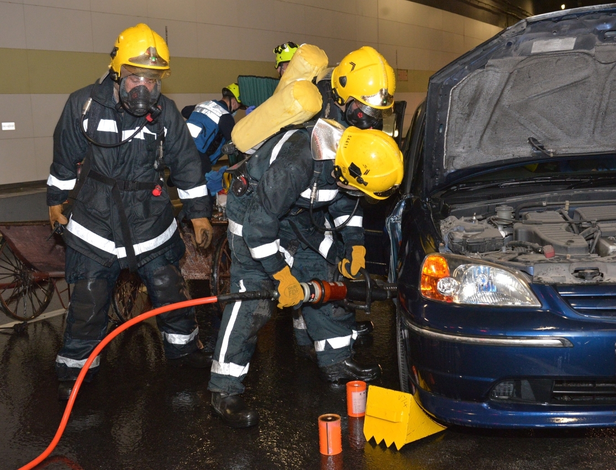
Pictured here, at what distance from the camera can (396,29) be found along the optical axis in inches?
843

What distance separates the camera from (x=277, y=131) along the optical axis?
3.72 m

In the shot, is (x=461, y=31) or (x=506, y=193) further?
(x=461, y=31)

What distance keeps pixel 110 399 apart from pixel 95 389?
212mm

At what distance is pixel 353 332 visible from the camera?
4.59m

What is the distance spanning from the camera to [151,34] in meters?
3.94

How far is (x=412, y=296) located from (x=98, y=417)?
6.38ft

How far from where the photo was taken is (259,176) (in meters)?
3.69

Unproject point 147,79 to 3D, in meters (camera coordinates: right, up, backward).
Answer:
(-0.94, 0.91, -3.91)

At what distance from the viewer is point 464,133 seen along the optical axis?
385cm

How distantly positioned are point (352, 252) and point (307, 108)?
0.96 m

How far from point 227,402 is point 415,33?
20828mm

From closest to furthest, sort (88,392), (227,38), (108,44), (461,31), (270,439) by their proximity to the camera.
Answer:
1. (270,439)
2. (88,392)
3. (108,44)
4. (227,38)
5. (461,31)

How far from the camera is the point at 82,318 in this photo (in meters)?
4.06

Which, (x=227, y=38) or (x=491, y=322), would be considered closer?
(x=491, y=322)

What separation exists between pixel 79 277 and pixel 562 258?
277 centimetres

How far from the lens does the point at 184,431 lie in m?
3.56

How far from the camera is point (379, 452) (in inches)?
128

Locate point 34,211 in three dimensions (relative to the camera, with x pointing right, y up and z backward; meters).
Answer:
(-4.04, 0.35, -9.83)

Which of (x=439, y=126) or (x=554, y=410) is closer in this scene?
(x=554, y=410)

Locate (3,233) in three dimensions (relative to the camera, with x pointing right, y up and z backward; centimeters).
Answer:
(-228, 1, -497)

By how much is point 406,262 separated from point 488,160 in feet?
3.32

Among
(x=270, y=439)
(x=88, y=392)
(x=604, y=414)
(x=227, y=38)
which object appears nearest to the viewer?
(x=604, y=414)
